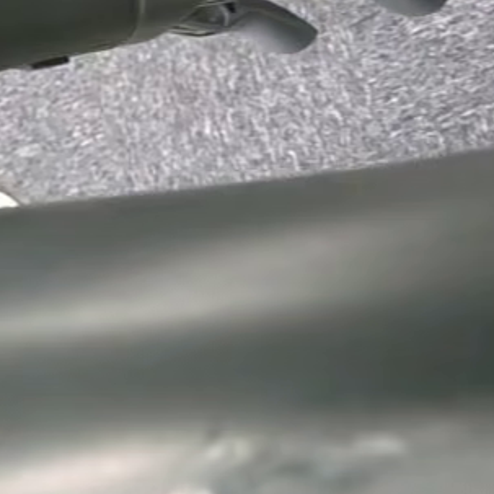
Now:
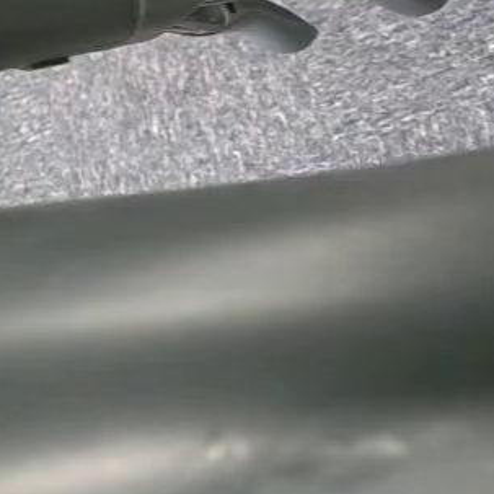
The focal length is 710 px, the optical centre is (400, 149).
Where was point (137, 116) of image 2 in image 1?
[189, 118]
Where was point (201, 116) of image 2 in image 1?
[254, 116]
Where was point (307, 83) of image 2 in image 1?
[361, 80]
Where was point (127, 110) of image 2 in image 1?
[179, 111]
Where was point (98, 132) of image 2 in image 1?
[150, 135]
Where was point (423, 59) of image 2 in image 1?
[482, 51]
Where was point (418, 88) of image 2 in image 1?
[478, 81]
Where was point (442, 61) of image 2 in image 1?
out of view
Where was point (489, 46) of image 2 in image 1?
out of view
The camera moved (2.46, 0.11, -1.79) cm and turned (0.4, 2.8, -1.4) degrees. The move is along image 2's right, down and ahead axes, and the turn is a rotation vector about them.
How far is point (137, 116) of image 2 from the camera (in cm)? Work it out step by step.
In image 1: (189, 118)
Lens distortion: small
Corrected for the turn = (189, 118) rotated by (-0.4, -2.8, 1.4) degrees = (152, 117)
Shift in x = 152 - 137 = 15 px
Pixels from centre = 152 - 400 = -248 px
Depth = (focal length × move right - pixels from centre × move ahead) / shift = (710 × 2.46 - (-248) × (-1.79)) / 15 = (1746.6 - 443.92) / 15 = 1302.68 / 15 = 86.8 cm
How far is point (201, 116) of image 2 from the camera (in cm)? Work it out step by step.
In image 1: (254, 116)
Lens distortion: small
Corrected for the turn = (254, 116) rotated by (-0.4, -2.8, 1.4) degrees = (218, 117)
Shift in x = 218 - 201 = 17 px
Pixels from centre = 218 - 400 = -182 px
Depth = (focal length × move right - pixels from centre × move ahead) / shift = (710 × 2.46 - (-182) × (-1.79)) / 17 = (1746.6 - 325.78) / 17 = 1420.82 / 17 = 83.6 cm
